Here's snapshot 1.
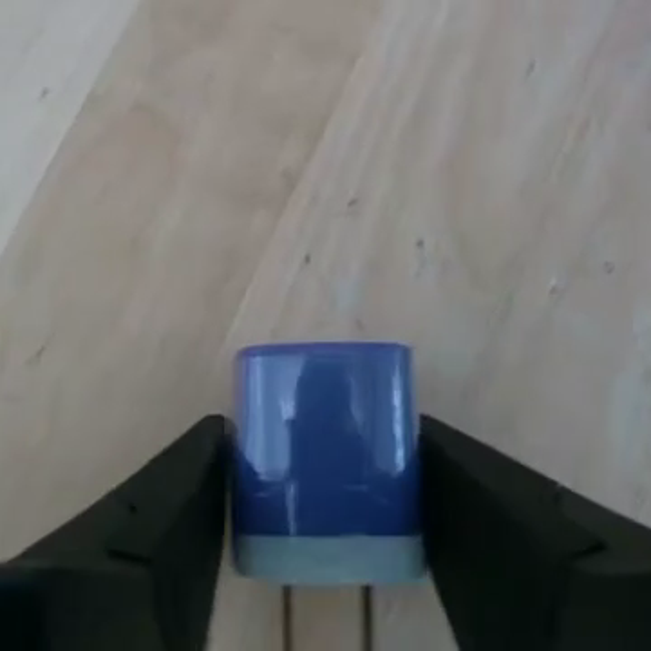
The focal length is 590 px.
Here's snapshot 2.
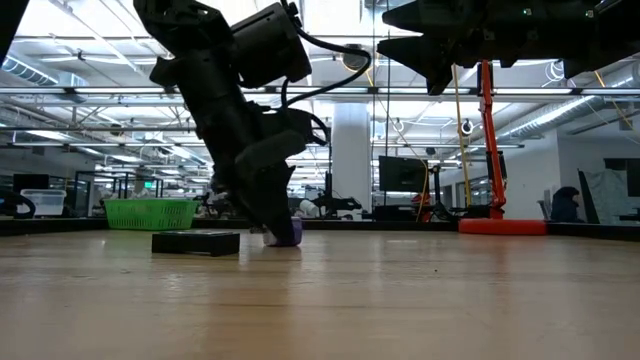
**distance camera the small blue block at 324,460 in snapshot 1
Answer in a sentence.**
The scene depth at the small blue block at 324,460 in snapshot 1 is 8.6 cm.

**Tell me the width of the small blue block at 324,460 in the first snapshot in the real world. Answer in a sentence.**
The real width of the small blue block at 324,460 in the first snapshot is roughly 2.9 cm.

